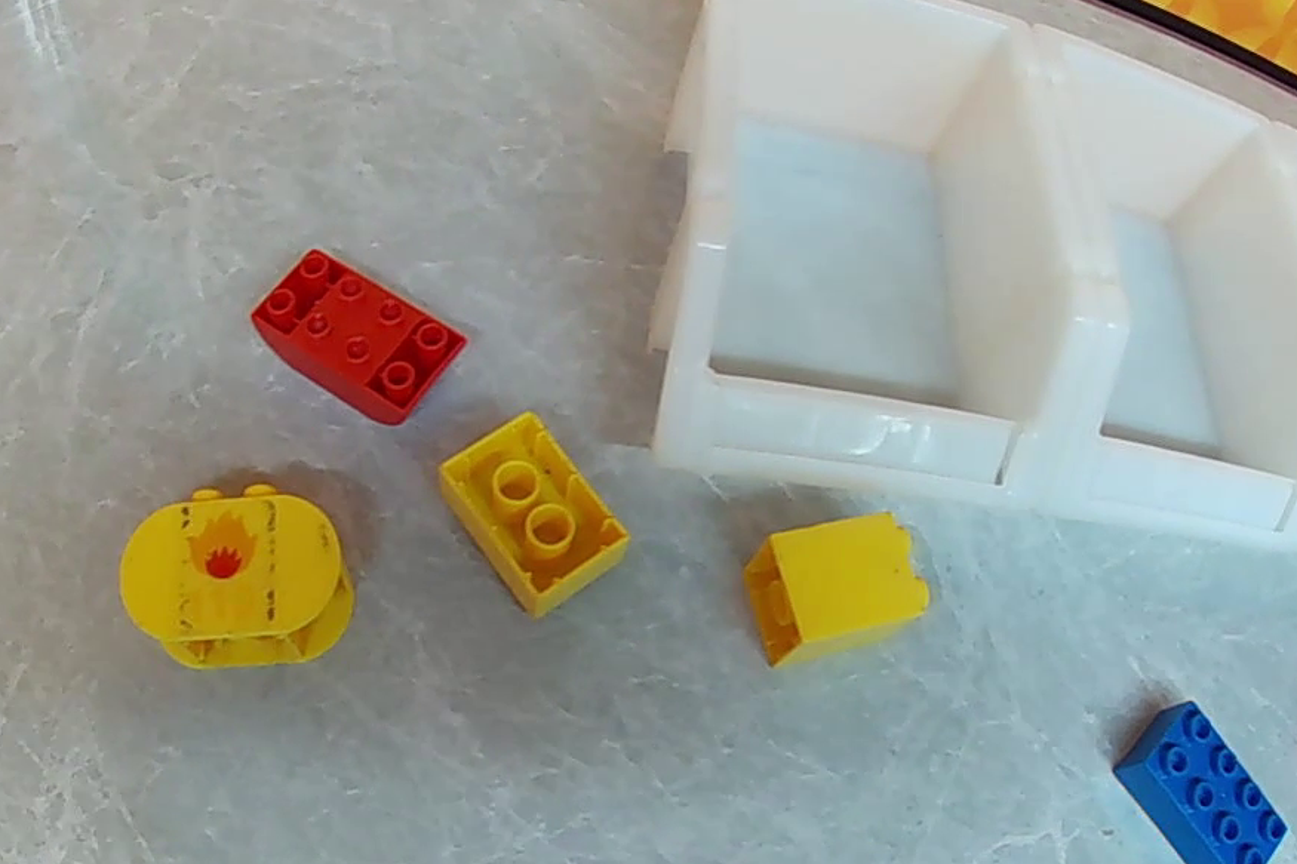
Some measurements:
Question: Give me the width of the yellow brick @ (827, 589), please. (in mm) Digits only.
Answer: 48

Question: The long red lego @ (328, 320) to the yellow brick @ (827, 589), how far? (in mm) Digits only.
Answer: 166

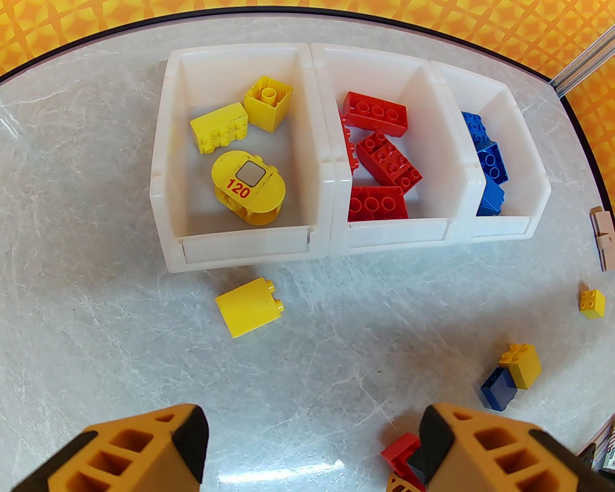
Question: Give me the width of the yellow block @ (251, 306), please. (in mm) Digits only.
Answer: 38

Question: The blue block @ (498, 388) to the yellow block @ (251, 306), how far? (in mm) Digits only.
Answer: 257

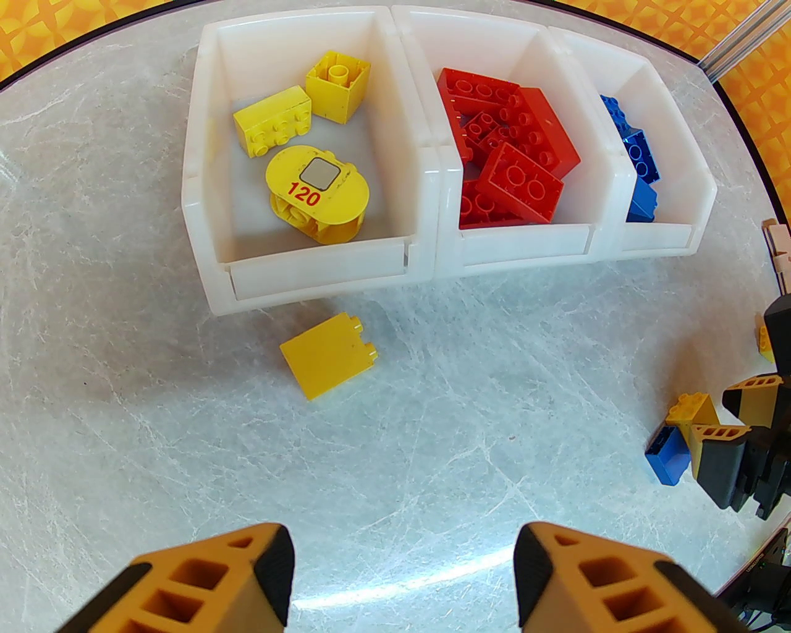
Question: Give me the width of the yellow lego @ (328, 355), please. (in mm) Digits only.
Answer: 38

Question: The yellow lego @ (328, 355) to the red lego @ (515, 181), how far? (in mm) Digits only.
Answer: 150

